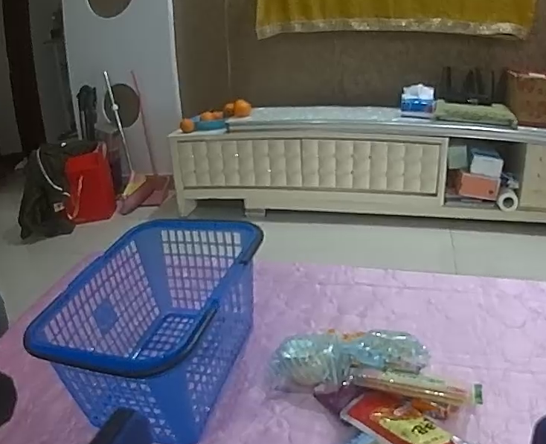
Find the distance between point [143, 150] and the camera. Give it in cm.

207.8 cm.

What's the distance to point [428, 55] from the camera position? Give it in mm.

1653 mm.

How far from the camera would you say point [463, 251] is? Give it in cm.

139.0 cm.

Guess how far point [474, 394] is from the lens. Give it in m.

0.360 m.

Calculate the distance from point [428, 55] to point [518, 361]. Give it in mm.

1539 mm.

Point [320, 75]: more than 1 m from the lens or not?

Yes.

